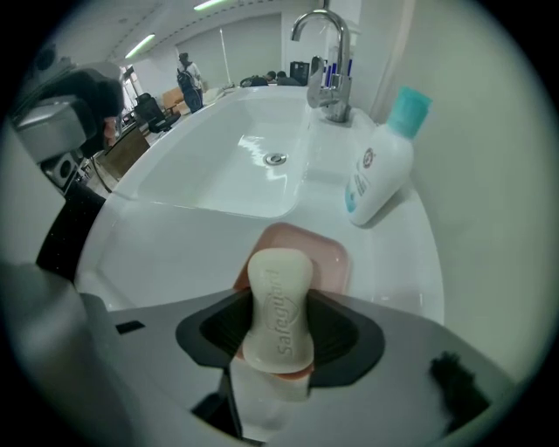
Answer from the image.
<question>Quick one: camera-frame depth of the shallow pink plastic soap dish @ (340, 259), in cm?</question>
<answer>Maybe 11.5 cm.</answer>
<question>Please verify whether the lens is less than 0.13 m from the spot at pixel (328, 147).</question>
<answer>no</answer>
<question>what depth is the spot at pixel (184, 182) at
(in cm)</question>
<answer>Roughly 30.6 cm from the viewpoint.</answer>
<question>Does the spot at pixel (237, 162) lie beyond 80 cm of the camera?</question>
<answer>no</answer>
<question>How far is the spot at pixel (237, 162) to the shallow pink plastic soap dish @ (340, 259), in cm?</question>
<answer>Approximately 42.6 cm.</answer>
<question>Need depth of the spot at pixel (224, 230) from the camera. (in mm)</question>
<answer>Estimated at 137 mm.</answer>
